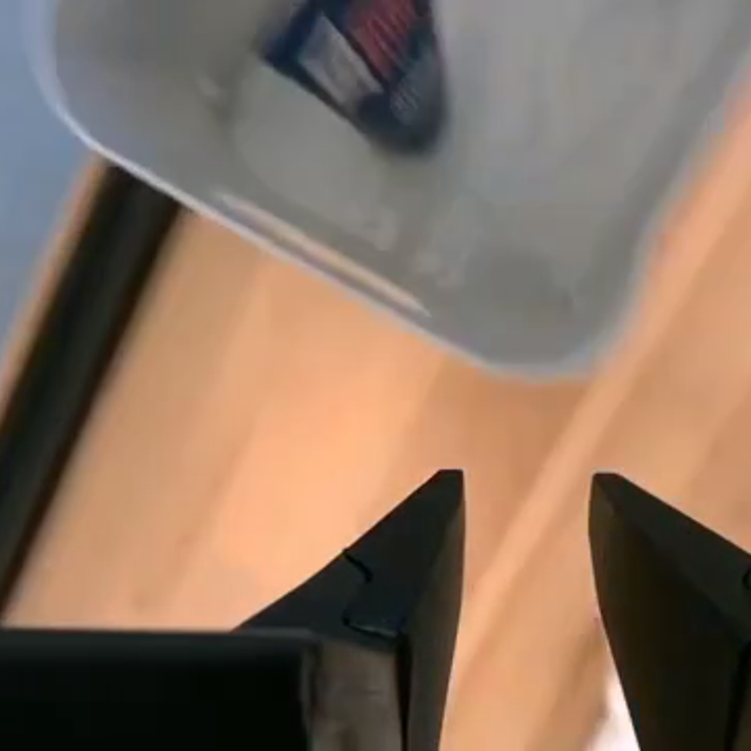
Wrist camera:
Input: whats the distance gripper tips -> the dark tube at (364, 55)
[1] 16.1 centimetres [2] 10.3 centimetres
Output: [1]
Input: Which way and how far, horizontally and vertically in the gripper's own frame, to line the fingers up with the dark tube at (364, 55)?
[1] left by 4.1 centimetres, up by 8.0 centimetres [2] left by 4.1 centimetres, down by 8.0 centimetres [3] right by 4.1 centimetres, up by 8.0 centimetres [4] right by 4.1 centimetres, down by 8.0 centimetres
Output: [1]
